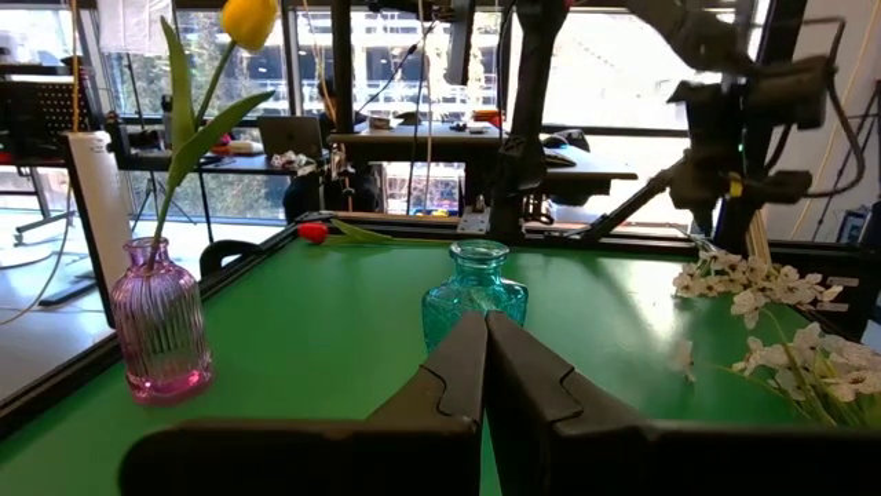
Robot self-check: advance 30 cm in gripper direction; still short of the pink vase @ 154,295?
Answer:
no
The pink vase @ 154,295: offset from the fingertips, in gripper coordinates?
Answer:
The gripper should go 23 cm to the left, 9 cm down and 21 cm forward.
